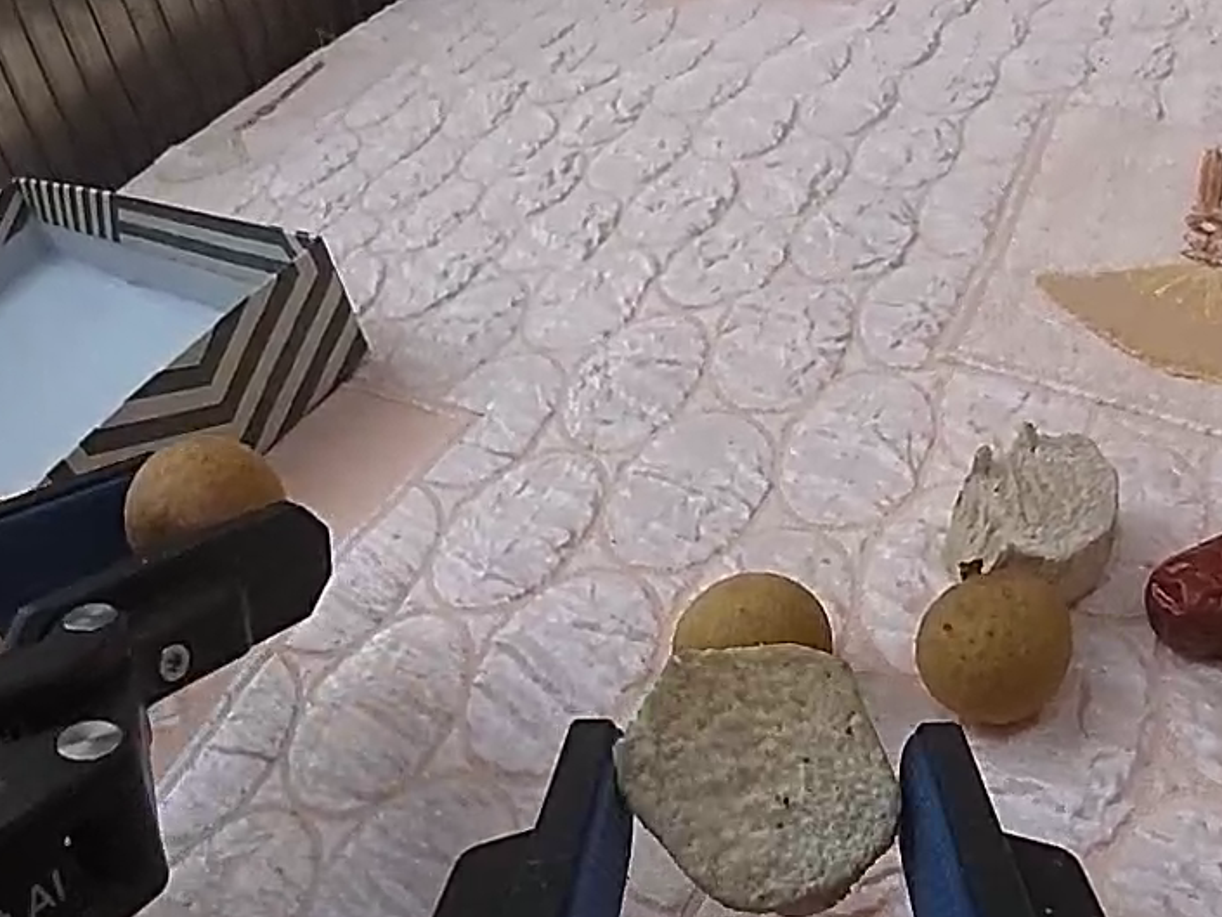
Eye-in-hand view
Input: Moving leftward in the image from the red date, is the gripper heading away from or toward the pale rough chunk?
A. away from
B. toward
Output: B. toward
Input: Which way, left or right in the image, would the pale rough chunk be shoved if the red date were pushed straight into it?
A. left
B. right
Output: A. left
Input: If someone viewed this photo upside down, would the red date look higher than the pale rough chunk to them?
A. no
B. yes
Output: A. no
